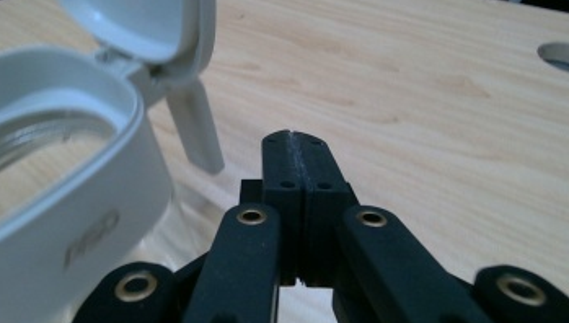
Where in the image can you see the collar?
(39, 199)

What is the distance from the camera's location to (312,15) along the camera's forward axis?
13.91 inches

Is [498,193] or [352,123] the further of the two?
[352,123]

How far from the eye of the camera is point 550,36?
12.82 inches

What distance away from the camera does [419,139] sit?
0.773 ft

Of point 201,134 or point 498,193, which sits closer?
point 201,134

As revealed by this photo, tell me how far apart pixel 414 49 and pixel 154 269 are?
305 mm

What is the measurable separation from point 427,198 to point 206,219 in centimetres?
12.4

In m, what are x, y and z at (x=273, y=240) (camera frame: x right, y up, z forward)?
(-0.002, -0.015, 0.067)

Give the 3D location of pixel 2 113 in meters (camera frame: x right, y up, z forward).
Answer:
(-0.115, 0.020, 0.136)

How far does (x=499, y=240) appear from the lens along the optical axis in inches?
7.38

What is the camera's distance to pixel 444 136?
9.36 inches

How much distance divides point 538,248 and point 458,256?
41mm

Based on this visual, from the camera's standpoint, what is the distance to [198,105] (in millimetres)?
156

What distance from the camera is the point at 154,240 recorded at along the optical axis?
0.184 metres

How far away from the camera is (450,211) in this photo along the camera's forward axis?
19.9 centimetres

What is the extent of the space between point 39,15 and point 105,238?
38.0 centimetres

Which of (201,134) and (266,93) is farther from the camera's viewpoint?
(266,93)

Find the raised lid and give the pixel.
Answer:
(137,4)
